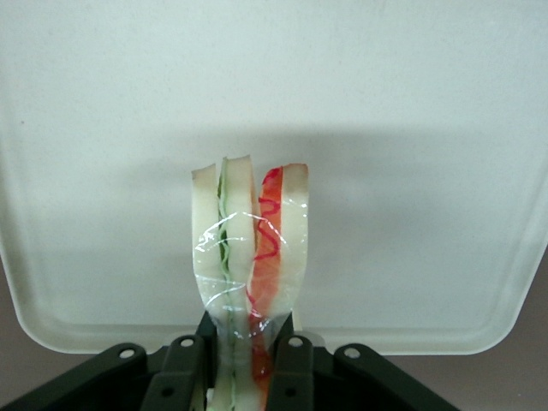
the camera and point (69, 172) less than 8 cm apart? no
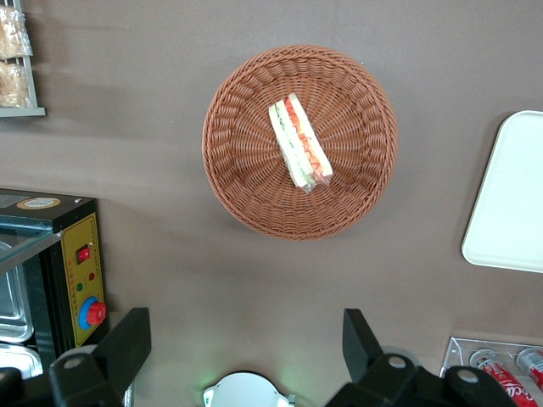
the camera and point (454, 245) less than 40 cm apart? no
